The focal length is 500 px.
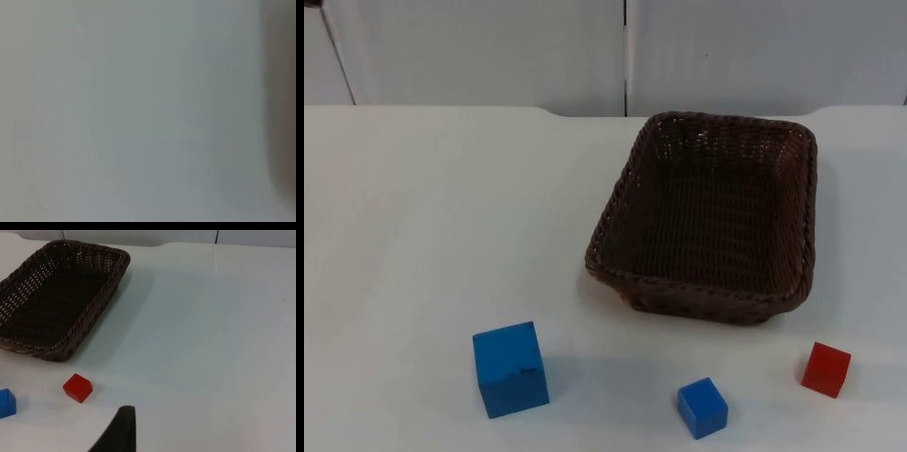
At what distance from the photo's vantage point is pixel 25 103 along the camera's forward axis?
1.465 feet

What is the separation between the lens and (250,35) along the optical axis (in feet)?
1.712

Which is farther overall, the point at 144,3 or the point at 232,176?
the point at 144,3

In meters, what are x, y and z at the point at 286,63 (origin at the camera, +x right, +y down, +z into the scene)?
(0.144, -0.050, 0.515)

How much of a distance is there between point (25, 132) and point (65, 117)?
0.116 ft

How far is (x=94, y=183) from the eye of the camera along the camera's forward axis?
42.7 cm

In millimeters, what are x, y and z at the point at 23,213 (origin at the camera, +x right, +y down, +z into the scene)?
(-99, 82, 407)

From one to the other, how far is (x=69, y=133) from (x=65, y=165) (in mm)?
29

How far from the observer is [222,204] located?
43.9 centimetres

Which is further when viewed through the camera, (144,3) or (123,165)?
(144,3)

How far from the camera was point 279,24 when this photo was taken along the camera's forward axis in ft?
1.754

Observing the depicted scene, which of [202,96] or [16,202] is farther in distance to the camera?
[202,96]

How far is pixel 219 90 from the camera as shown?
487mm

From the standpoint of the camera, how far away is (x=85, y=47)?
480 mm

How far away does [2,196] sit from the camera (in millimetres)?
410

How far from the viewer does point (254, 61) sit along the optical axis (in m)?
0.508

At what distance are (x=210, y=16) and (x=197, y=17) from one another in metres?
0.015

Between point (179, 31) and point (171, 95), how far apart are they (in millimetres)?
74

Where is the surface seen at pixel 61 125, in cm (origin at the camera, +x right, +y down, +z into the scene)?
(-7.5, 1.3, 44.3)

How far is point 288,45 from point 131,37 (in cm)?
16.7
